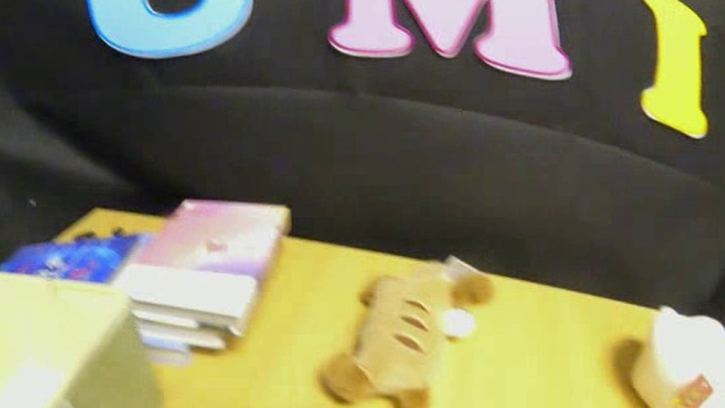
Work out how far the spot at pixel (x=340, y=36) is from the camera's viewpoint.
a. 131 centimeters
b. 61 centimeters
b. 61 centimeters

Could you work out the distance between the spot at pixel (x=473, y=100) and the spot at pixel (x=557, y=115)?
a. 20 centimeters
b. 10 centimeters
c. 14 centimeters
c. 14 centimeters

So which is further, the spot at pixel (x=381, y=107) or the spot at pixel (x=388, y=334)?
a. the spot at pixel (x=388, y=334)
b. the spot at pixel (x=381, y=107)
b. the spot at pixel (x=381, y=107)

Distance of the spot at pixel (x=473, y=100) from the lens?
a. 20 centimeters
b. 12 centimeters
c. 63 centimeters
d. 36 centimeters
c. 63 centimeters

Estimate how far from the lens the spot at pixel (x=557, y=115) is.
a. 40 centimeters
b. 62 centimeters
b. 62 centimeters

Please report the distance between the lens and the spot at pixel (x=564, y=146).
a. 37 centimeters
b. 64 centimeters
b. 64 centimeters

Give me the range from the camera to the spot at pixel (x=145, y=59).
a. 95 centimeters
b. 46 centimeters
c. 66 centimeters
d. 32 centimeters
c. 66 centimeters

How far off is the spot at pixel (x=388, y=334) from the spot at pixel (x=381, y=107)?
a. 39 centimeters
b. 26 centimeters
a. 39 centimeters

